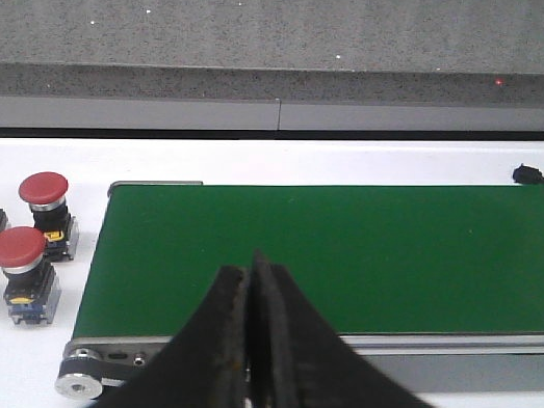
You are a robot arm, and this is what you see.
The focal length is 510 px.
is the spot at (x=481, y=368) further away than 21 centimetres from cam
Yes

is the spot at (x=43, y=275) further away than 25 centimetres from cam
Yes

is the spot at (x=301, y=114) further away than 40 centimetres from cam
Yes

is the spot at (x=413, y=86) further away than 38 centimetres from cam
Yes

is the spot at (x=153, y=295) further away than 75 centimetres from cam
No

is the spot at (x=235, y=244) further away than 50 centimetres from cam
No

